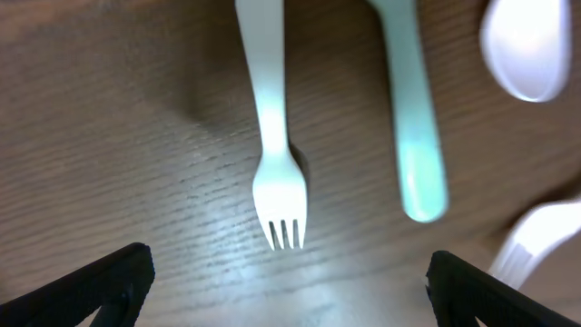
Operator: Give me the fingertip distance to the white spoon bowl @ (526, 50). Use metres. Use a full sentence.
Robot: The white spoon bowl @ (526, 50) lies roughly 0.141m from the fingertips.
Operator: Please say if the pale green handle @ (413, 127) is on the left or right of the tool. Use a full sentence.
Robot: Aligning the TCP with the pale green handle @ (413, 127) requires a shift to the right.
Operator: how far do my fingers have to go to hit the white fork @ (272, 118), each way
Use metres. Use a full sentence.
Robot: I can touch the white fork @ (272, 118) with my fingertips by moving 0.007m to the left, 0.032m up and 0.065m forward.
Operator: What forward distance along the approach axis separates the fingertips from the pale green handle @ (413, 127) in metres? Use a full sentence.
Robot: The approach depth from the fingertips to the pale green handle @ (413, 127) is about 0.062m.
